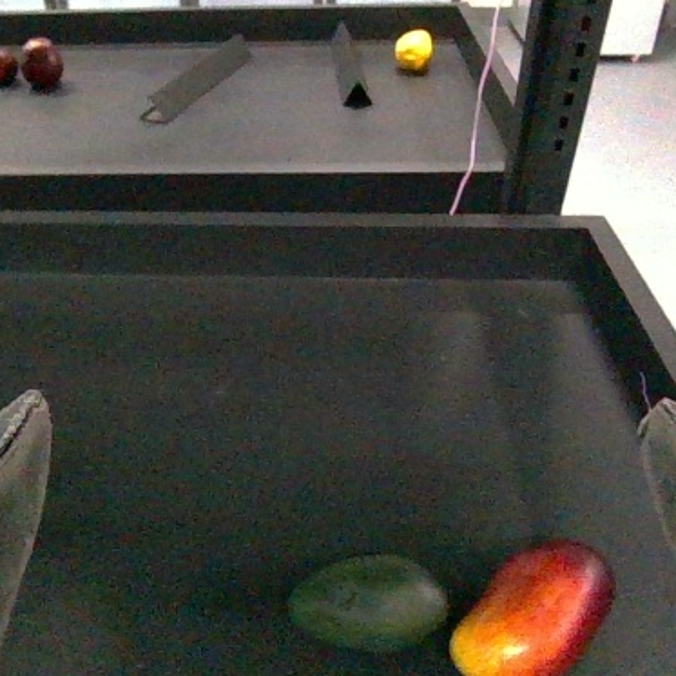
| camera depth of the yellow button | no yellow button in view |
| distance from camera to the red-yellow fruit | 42.8 centimeters |
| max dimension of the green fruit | 10.0 centimeters |
